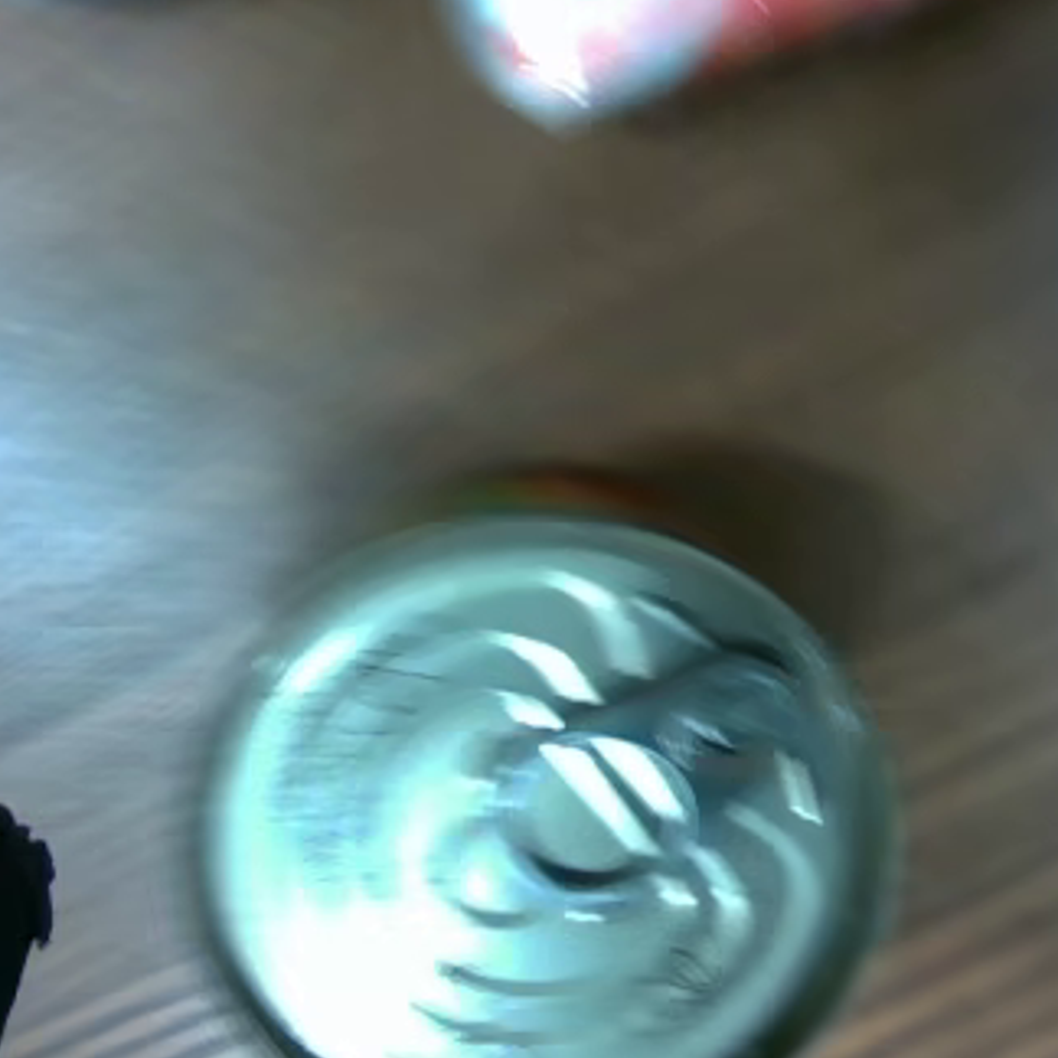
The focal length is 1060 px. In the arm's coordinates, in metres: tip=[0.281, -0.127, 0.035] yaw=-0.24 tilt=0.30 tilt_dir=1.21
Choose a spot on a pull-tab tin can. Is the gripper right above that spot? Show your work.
Pull-tab tin can: pixel (546, 808)
Spot straight below the gripper: (550, 766)
Error right in the picture ≈ -0.001 m
Error up in the picture ≈ -0.005 m
Picture right, in the arm's axes = (cos(yaw), sin(yaw)) = (cos(-0.24), sin(-0.24)) = (0.971, -0.238)
Picture up, in the arm's axes = (-sin(yaw), cos(yaw)) = (0.238, 0.971)
Move = error right × picture right + error up × picture up = -0.001 × (0.971, -0.238) + (-0.005) × (0.238, 0.971) = (-0.002, -0.005) m
Goal = tip + move = (0.281, -0.127) + (-0.002, -0.005) = (0.279, -0.132) m
Length of the move = √((-0.002)² + (-0.005)²) = 0.005 m
Lined up (within 0.02 m)? 0.005 < 0.02, so yes
